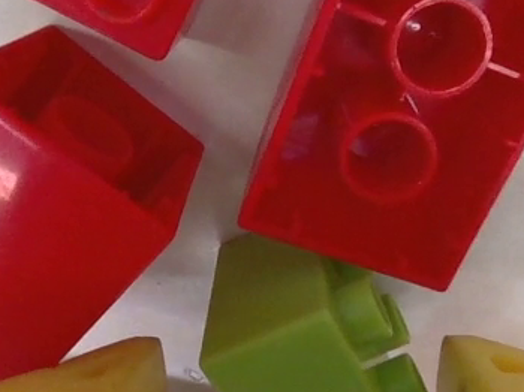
Which ways, and how much each, should the gripper shift so its fingertips land on the lime green brick at pixel (300, 329)? Use inches. 0.0 inches left, 0.6 inches up, 0.4 inches back
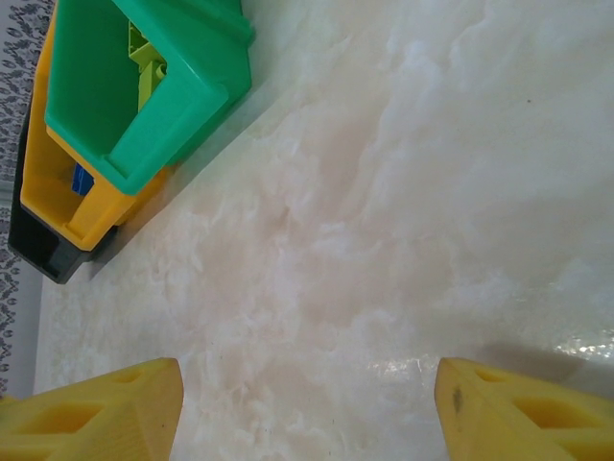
Which ways, and how much each, should the gripper shift so its fingertips land on the teal container at pixel (203, 37)? Use inches. 2.0 inches left, 3.1 inches up, 5.6 inches forward
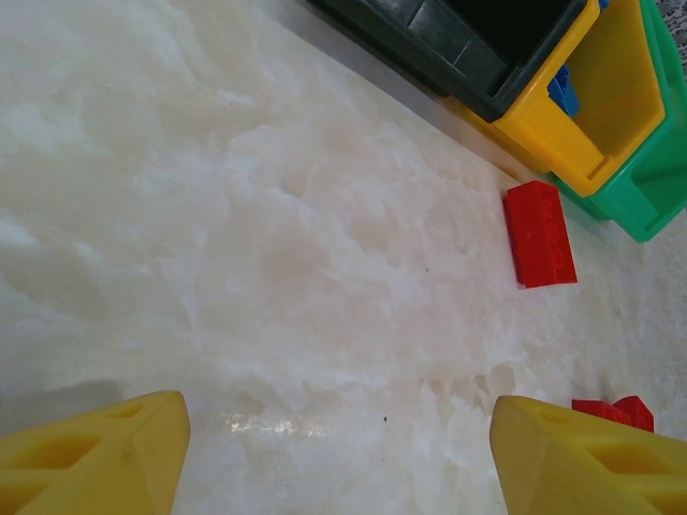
Which ways, and how much each, should the gripper shift so its fingertips land on the orange-yellow container at pixel (585, 147)? Use inches. 6.2 inches right, 0.8 inches up, 8.0 inches forward
